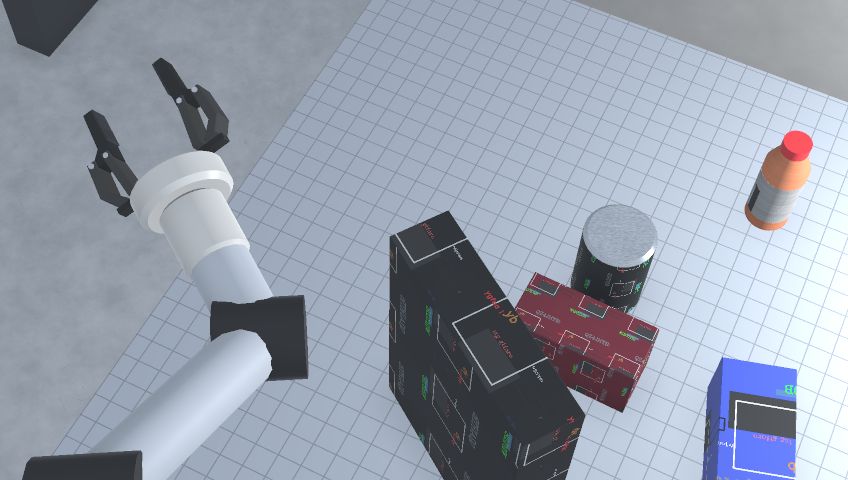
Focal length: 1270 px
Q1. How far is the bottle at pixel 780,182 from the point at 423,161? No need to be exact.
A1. 0.4 meters

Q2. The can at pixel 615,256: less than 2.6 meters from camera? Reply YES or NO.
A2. YES

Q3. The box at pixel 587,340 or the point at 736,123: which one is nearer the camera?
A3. The box at pixel 587,340

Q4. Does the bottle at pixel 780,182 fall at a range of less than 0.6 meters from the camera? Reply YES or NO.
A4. NO

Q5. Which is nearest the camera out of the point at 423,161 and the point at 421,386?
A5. The point at 421,386

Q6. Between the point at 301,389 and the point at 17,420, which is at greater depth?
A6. The point at 17,420

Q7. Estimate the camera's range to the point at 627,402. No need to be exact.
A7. 1.3 meters

